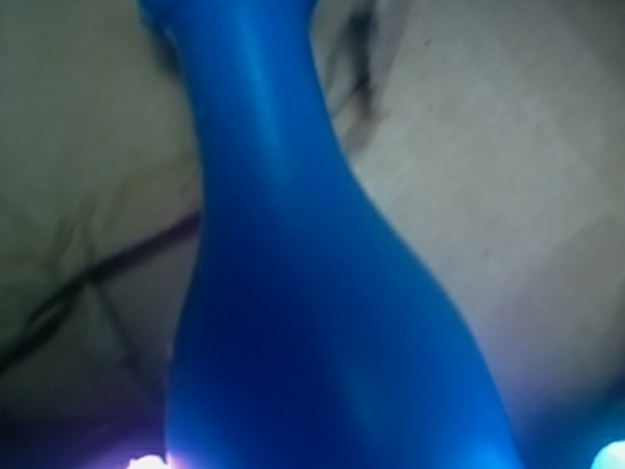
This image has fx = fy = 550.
**How far apart, point to point, are pixel (73,148) and pixel (78,9)? I need it in cm. A rough figure will do.**
About 2 cm.

**What is the distance between the camera and pixel (78,9)? I need it in cm. A rough figure will do.**
About 7 cm.

**distance camera pixel (73,148)
I need it in cm. A rough figure will do.**
About 8 cm.

**the depth at pixel (122,30)? I need it in cm. A rough figure will do.**
About 8 cm.

**So how far away from us is pixel (52,87) in this picture? I need it in cm. A rough figure will do.**
About 8 cm.

